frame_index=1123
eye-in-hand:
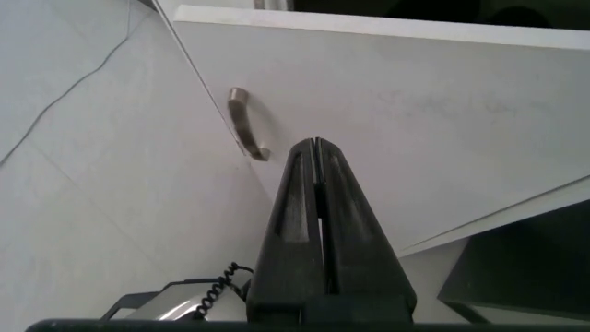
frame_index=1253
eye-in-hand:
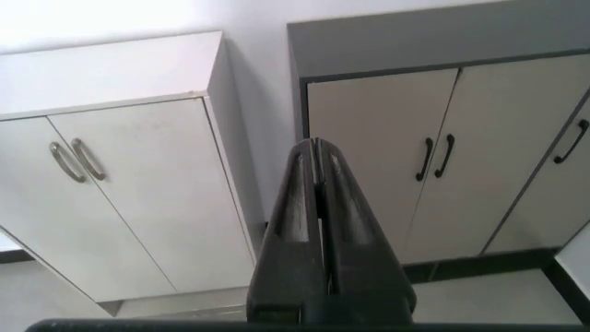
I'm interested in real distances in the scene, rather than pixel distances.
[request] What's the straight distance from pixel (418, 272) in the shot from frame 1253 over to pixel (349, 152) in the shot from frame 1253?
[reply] ~711 millimetres
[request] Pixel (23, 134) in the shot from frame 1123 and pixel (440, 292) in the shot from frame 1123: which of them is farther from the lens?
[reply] pixel (23, 134) in the shot from frame 1123
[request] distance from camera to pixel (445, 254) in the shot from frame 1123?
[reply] 841 millimetres.
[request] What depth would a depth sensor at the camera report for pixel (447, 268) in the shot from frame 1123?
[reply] 830 millimetres, roughly.
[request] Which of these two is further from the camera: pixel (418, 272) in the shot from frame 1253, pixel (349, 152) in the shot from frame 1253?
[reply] Pixel (418, 272) in the shot from frame 1253 is farther.
